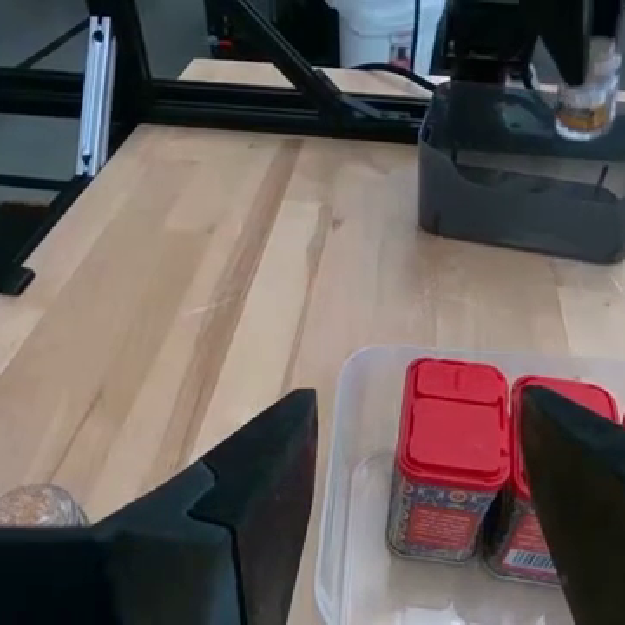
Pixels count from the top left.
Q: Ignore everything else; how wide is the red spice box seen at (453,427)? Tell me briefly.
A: It's about 47 millimetres across.
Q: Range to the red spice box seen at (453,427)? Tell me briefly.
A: The camera is 242 millimetres from the red spice box seen at (453,427).
